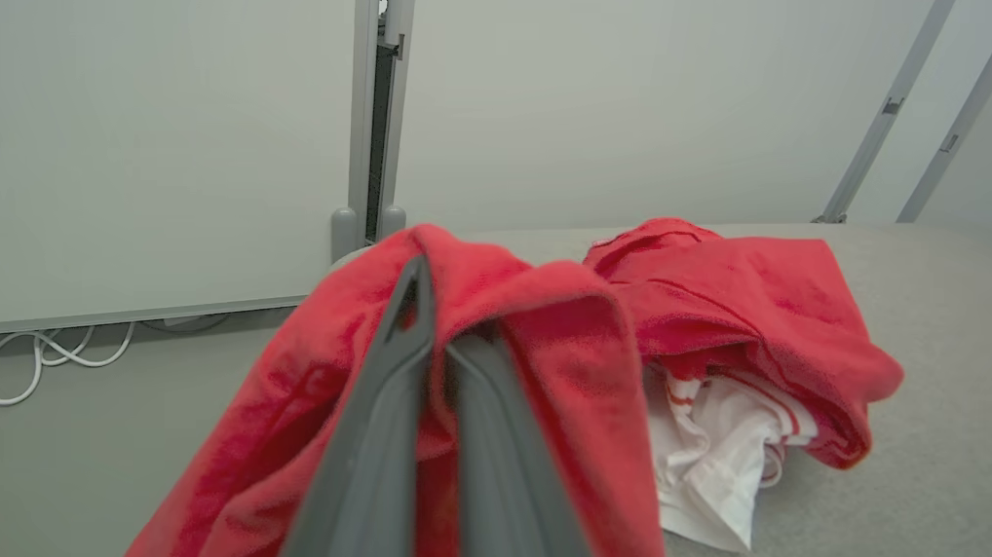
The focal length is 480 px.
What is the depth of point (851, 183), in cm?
112.4
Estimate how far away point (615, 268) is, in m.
0.29
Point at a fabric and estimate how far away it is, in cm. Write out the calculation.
Location: (724, 423)
Edge pixels: (696, 540), (736, 381)
Span in the image = sqrt((736 - 696)^2 + (540 - 381)^2) = 164 px
Real span: about 7.6 cm
Depth = focal length * real span / span in the image = 480 * 7.6 / 164 = 22.2 cm
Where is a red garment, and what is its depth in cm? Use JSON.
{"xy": [742, 309], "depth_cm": 19.5}
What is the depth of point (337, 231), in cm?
76.2
